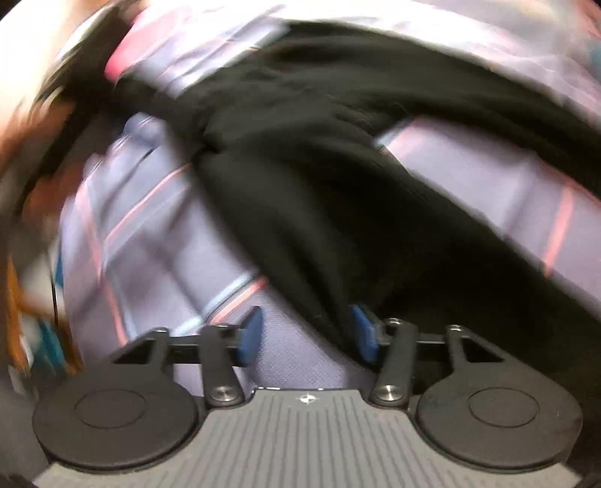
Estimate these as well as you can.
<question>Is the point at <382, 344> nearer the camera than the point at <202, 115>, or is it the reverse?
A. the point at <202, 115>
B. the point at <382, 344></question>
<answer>B</answer>
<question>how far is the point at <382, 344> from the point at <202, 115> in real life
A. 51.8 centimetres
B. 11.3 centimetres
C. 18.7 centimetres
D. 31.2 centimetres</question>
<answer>D</answer>
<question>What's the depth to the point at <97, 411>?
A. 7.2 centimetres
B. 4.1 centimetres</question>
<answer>B</answer>
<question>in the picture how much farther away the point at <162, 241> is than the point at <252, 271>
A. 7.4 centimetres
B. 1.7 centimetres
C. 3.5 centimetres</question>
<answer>C</answer>
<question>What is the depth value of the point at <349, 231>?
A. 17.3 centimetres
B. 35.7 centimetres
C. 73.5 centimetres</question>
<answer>A</answer>
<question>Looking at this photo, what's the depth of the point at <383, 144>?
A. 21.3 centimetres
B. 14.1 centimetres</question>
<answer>A</answer>
